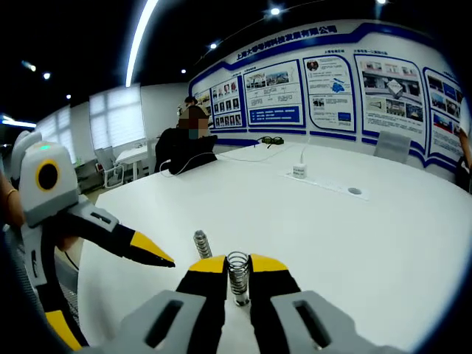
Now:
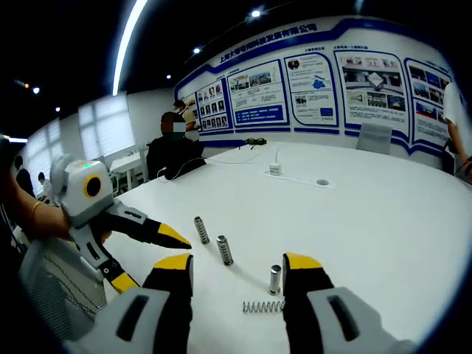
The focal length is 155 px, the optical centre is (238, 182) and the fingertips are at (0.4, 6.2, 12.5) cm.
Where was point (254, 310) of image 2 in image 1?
out of view
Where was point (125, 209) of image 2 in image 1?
[93, 210]
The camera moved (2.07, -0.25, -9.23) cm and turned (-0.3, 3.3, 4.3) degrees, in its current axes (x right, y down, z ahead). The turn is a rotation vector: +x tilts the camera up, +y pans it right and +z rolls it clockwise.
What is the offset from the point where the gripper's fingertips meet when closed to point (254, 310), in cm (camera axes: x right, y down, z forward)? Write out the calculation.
Same point in image 1: out of view, so can't triangulate
Depth ~ 14.5 cm
Right of the camera ~ 2.0 cm
Down from the camera ~ 16.0 cm
Offset = (right, down, depth) - fingertips = (2.0, 16.0, 14.5) - (0.4, 6.2, 12.5) = (1.6, 9.8, 2.0) cm
If I closed now, would that point be between the fingertips? no
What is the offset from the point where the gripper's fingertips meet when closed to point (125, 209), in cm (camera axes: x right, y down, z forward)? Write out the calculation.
Same point in image 1: (93, 210)
Lens distortion: too large to triangulate
Depth ~ 17.0 cm
Right of the camera ~ -15.5 cm
Down from the camera ~ 3.7 cm
Offset = (right, down, depth) - fingertips = (-15.5, 3.7, 17.0) - (0.4, 6.2, 12.5) = (-15.9, -2.5, 4.5) cm
If I closed now, would that point be between the fingertips? no
